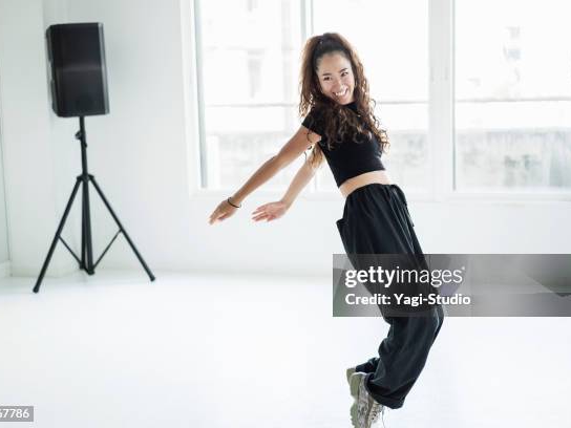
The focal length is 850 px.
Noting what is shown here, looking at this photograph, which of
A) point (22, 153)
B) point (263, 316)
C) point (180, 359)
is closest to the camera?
point (180, 359)

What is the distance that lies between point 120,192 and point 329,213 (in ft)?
5.01

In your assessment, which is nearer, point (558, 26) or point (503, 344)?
point (503, 344)

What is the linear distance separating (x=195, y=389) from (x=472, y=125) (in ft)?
9.06

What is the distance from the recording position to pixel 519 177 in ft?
17.9

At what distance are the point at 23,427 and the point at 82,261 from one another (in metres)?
2.83

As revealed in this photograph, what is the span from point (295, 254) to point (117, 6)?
6.89 ft

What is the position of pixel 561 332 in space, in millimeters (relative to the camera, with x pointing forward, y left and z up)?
(4342, -1396, -598)

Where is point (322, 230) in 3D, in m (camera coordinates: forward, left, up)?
(5.69, -0.25, -0.11)

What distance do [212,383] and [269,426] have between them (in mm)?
571

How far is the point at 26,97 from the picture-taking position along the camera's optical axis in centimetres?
578

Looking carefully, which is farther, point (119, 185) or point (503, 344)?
point (119, 185)

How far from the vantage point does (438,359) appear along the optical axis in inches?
155

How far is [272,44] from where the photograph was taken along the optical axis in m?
5.76

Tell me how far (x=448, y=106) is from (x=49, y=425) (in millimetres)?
3206

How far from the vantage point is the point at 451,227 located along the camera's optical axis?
5439 millimetres

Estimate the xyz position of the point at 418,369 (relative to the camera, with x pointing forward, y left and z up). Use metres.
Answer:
(2.78, -0.43, -0.51)

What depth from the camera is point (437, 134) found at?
5.38 metres

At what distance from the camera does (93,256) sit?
6.21 metres

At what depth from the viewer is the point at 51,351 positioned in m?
4.20

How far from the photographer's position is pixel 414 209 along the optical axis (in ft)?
18.0

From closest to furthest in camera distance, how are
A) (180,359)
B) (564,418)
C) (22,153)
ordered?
1. (564,418)
2. (180,359)
3. (22,153)

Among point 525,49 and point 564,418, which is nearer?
point 564,418
